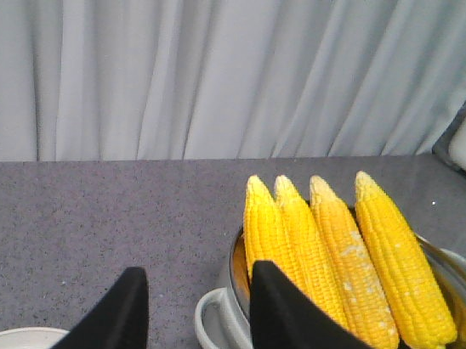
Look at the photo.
What forward advance puts the fingertips level with the corn cob seen at (423, 318)? 20.0 cm.
Up or down relative to the camera picture to get the arm pointing at the corn cob seen at (423, 318)? Down.
How far laterally do the gripper fingers have to travel to be aligned with the corn cob seen at (423, 318)? Right by 20.2 cm.
